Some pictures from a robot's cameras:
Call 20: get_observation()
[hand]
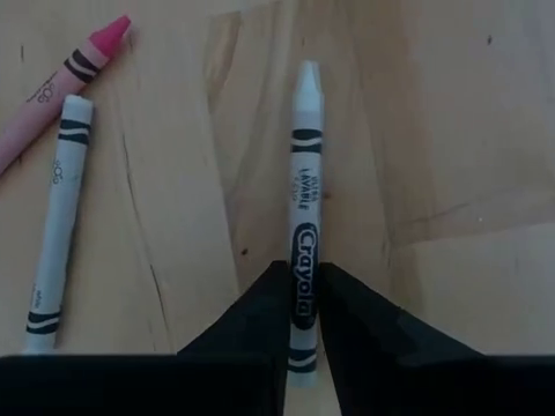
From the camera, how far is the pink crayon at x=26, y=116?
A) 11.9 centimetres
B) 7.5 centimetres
A
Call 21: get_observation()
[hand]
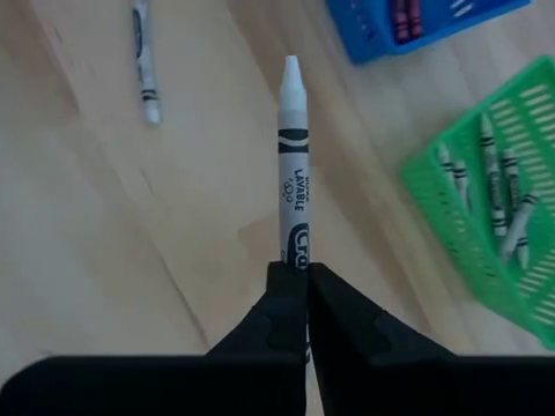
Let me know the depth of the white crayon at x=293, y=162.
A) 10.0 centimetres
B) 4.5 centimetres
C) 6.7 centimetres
A
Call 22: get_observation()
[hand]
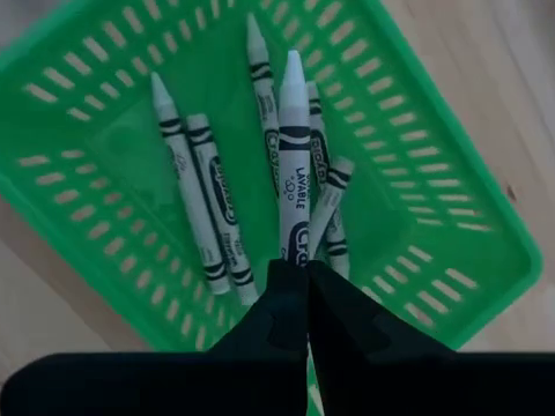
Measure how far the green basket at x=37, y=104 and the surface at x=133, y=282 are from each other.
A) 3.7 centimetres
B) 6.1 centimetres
B
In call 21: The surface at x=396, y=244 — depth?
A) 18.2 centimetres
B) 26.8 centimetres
B
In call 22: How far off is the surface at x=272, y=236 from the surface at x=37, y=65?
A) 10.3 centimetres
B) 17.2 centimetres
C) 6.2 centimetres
A
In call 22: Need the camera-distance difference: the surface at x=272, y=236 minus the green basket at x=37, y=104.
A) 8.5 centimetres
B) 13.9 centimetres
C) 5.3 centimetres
C
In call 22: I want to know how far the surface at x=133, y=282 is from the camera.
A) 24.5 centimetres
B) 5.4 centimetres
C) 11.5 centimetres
C
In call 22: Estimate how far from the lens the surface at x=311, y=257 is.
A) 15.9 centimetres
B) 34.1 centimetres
A
